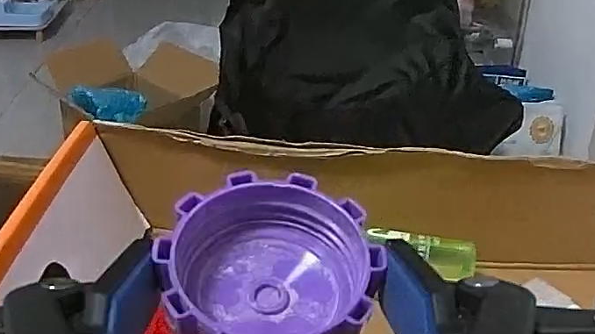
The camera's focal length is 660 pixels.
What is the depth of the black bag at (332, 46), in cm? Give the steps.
True size ≈ 51.0 cm
Edges: (219, 34), (474, 63)
Size in pixels = sqrt((474 - 219)^2 + (63 - 34)^2) = 257 px
Depth = focal length * true size / size in pixels = 660 * 51.0 / 257 = 131.0 cm
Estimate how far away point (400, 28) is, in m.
1.341
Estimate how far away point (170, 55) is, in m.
1.852
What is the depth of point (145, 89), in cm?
176.7
